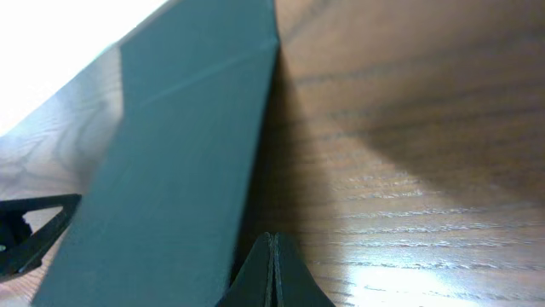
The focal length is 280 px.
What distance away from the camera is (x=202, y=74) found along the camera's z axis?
213 millimetres

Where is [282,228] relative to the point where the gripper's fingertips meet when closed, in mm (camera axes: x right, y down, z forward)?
(8, 12, 74)

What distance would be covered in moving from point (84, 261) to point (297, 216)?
6.03 inches

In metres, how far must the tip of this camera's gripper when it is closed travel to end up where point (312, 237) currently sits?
0.068

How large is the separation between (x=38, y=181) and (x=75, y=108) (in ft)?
0.648

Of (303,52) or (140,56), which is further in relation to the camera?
(140,56)

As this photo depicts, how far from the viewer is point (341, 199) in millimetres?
146

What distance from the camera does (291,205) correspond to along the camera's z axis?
0.165 m

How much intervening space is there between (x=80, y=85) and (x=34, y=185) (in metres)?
0.252

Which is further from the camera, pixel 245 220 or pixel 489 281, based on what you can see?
pixel 245 220

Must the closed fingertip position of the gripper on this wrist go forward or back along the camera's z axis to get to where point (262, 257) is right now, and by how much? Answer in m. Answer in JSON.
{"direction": "back", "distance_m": 0.022}

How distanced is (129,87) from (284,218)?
0.723 ft

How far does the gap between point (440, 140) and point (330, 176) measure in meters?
0.055

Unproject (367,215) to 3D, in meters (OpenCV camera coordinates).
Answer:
(0.049, 0.032, 0.138)

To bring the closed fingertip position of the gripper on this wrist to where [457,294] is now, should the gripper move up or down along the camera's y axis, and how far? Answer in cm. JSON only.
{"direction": "down", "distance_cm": 2.5}

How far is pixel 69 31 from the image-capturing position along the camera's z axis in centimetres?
30.9

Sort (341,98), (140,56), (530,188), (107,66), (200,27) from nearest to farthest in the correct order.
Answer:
(530,188), (341,98), (200,27), (140,56), (107,66)

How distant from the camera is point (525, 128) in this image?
10.3cm

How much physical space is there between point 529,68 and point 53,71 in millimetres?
498

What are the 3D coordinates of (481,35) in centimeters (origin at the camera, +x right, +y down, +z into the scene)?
(8.6, -4.7, 11.1)

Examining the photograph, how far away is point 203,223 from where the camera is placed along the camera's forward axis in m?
0.138

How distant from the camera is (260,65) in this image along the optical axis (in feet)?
0.582

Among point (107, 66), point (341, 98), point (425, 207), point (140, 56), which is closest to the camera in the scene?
point (425, 207)

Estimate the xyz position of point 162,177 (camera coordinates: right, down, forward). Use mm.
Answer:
(-72, 17, 184)

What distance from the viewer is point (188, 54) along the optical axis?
0.736ft

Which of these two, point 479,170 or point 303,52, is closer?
point 479,170

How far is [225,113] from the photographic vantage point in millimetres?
177
